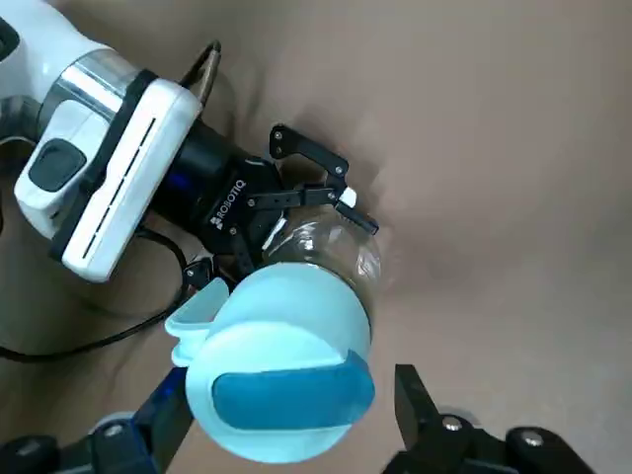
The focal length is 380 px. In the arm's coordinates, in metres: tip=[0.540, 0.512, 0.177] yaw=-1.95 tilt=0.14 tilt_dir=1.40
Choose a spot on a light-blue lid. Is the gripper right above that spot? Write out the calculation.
Light-blue lid: pixel (281, 360)
Spot straight below the gripper: (296, 372)
Offset right in the image ≈ 0.002 m
Offset up in the image ≈ 0.021 m
Image right, in the arm's axes = (cos(yaw), sin(yaw)) = (cos(-1.95), sin(-1.95)) = (-0.370, -0.929)
Image up, in the arm's axes = (-sin(yaw), cos(yaw)) = (0.929, -0.370)
Move = offset right · image right + offset up · image up = 0.002 · (-0.370, -0.929) + 0.021 · (0.929, -0.370) = (0.019, -0.010) m
Target = tip + move = (0.540, 0.512) + (0.019, -0.010) = (0.559, 0.502) m
Length of the move = √(0.019² + (-0.010)²) = 0.021 m
Lined up (within 0.02 m)? 0.021 ≥ 0.02, so no
